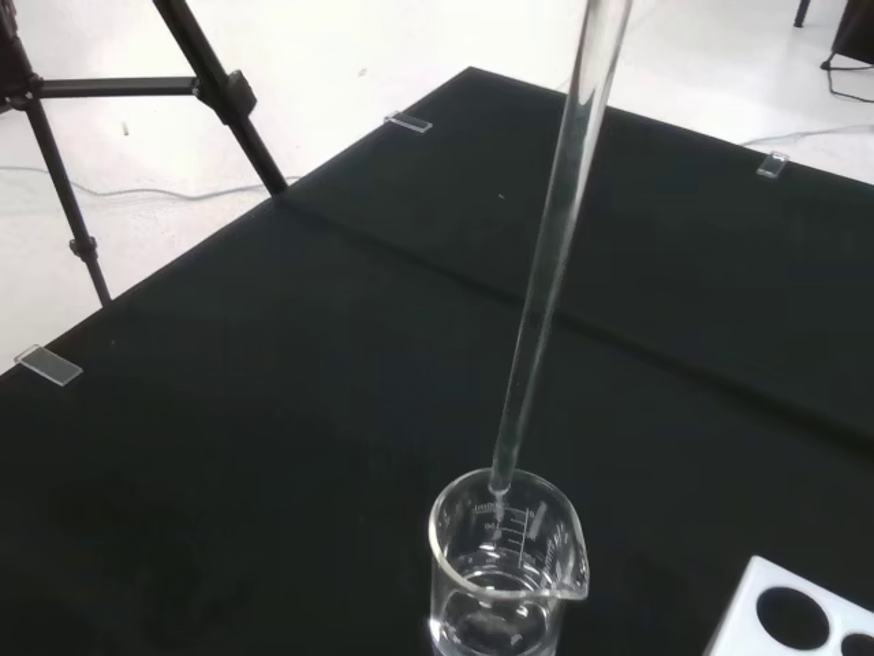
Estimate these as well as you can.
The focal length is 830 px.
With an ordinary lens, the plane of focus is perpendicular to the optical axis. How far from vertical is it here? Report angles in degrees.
41
